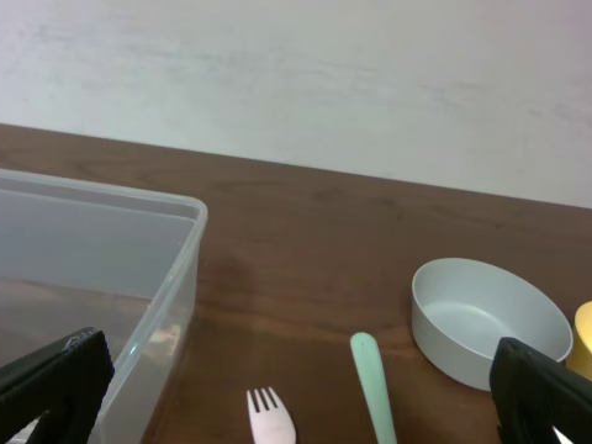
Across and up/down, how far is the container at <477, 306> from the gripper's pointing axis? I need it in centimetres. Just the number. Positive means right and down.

(+16.6, +15.2)

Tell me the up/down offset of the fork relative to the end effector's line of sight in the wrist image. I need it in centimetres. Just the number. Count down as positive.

+14.6

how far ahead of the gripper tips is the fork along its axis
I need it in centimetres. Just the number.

10.2

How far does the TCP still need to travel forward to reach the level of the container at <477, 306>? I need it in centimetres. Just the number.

23.0

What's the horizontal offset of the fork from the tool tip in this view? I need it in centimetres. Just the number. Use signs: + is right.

-1.6

